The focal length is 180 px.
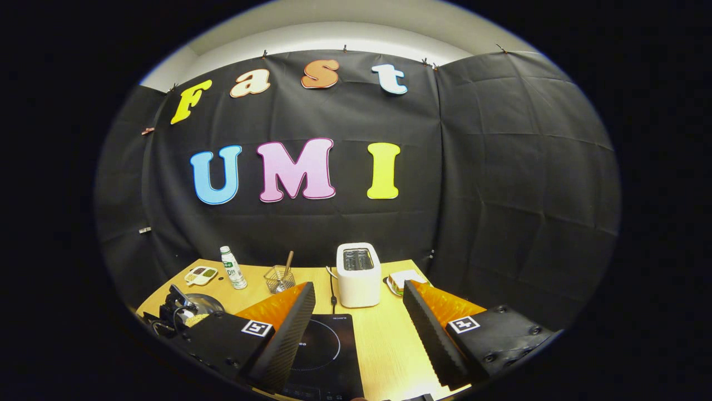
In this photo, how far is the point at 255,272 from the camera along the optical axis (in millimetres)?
665

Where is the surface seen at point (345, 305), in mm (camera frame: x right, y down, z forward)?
(-36, 343, 460)

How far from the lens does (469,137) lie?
753 millimetres

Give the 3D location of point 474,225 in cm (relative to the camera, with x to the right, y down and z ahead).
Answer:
(58.6, 11.5, 75.1)

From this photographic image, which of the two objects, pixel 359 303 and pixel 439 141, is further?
pixel 439 141

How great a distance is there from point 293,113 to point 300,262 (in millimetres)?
860

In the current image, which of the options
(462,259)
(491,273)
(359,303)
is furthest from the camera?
(462,259)

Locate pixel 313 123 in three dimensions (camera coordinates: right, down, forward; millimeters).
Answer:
(-210, -445, 762)

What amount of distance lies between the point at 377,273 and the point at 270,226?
0.606 meters

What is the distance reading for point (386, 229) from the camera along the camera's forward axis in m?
0.927

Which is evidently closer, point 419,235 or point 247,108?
point 247,108

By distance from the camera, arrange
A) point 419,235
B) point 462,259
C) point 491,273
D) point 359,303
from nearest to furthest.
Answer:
point 359,303 → point 491,273 → point 462,259 → point 419,235

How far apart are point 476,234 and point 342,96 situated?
3.437ft

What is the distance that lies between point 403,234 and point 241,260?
0.920m

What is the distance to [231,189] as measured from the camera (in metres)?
0.719

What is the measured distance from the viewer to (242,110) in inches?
25.68

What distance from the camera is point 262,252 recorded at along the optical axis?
2.671ft

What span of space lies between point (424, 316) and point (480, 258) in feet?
2.835

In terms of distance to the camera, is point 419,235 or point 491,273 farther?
point 419,235

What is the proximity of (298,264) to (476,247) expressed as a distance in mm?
920

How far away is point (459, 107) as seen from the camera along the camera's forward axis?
0.772 m

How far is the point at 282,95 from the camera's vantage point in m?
0.687

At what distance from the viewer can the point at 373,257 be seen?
0.532 meters
